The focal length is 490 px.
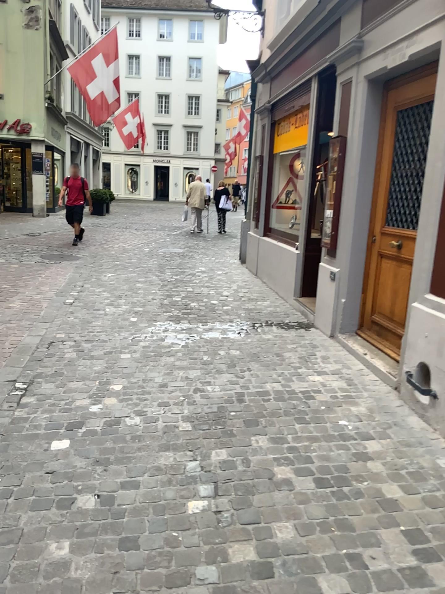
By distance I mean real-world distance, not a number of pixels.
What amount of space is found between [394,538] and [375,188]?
3.01 m

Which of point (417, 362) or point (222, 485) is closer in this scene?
point (222, 485)

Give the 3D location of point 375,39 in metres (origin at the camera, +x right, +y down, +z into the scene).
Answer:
(1.21, -1.96, 3.86)

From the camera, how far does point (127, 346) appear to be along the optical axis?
4273mm

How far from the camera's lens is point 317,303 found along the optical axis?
483cm

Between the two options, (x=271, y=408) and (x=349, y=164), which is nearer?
(x=271, y=408)

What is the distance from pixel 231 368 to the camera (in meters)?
3.84

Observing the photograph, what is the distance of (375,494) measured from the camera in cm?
232

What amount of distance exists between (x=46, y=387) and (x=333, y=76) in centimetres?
382

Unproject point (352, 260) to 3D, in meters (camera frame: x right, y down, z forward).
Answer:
(1.18, -0.28, 4.44)

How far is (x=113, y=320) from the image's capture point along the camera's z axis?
16.2 feet

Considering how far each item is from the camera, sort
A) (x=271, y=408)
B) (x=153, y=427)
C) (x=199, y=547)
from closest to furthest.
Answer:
1. (x=199, y=547)
2. (x=153, y=427)
3. (x=271, y=408)

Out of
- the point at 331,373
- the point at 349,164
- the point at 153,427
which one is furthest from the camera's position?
the point at 349,164

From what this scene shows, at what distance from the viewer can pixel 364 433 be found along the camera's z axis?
2867 mm

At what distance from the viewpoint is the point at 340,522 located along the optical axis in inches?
83.4

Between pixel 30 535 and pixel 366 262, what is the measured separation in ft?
11.2

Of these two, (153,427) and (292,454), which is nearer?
(292,454)

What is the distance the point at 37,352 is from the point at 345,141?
3.25 meters

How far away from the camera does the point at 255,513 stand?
2.17 metres

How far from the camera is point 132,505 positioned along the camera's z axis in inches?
87.0

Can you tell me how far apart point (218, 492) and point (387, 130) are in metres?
3.24

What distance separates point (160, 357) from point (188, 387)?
24.6 inches

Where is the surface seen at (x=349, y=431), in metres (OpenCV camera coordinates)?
(0.75, 0.83, 2.89)
